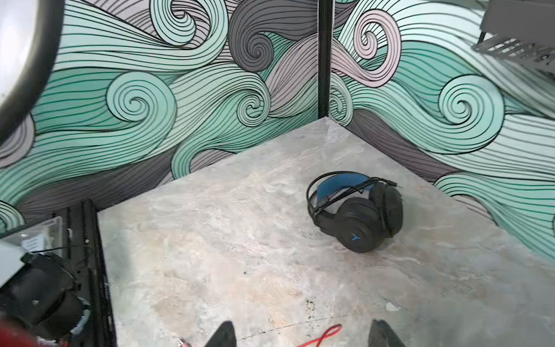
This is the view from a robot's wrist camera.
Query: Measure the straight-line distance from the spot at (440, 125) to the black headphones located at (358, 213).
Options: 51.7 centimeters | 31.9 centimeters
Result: 31.9 centimeters
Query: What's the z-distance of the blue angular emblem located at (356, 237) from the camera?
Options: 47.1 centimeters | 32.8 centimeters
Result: 47.1 centimeters
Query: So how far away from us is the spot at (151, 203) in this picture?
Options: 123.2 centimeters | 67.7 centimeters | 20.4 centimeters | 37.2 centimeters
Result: 67.7 centimeters
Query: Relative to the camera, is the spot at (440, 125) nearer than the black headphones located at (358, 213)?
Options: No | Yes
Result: No
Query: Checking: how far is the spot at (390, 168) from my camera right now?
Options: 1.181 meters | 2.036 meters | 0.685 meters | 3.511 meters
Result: 0.685 meters
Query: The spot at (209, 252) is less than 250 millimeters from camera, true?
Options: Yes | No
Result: No
